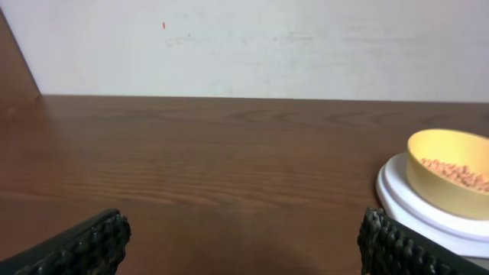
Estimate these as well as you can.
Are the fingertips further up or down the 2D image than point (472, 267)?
up
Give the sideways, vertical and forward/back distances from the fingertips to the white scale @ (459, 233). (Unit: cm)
right 21.3, then down 12.1, then forward 10.8
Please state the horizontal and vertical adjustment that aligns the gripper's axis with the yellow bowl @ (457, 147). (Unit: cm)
right 26.6, then down 7.5
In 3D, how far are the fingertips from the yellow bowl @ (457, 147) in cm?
34.2
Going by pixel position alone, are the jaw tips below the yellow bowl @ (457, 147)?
yes
